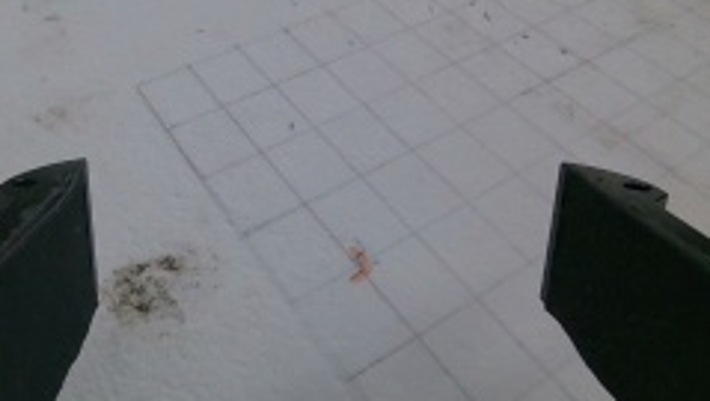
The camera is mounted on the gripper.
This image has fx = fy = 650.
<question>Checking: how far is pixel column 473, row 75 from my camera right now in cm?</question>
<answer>Looks like 22.6 centimetres.</answer>
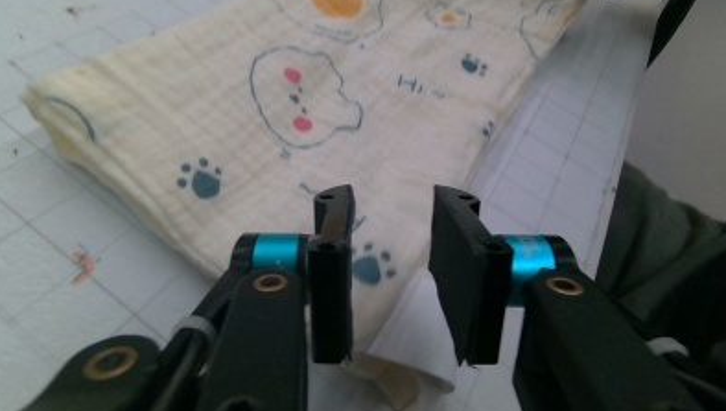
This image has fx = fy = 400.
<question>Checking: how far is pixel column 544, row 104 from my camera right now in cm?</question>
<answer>Looks like 23.4 centimetres.</answer>
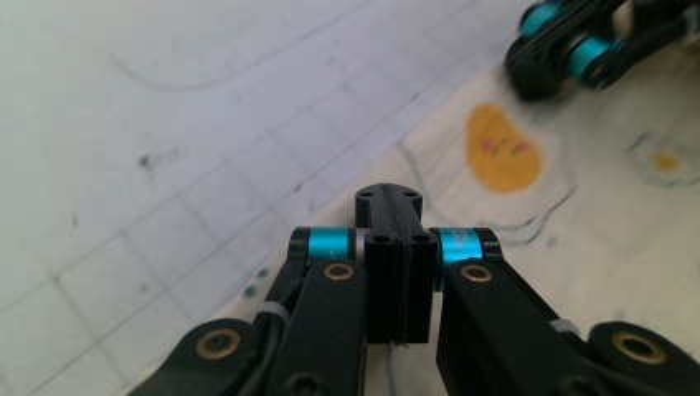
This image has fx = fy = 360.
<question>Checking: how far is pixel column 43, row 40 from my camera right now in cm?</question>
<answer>Looks like 14.1 centimetres.</answer>
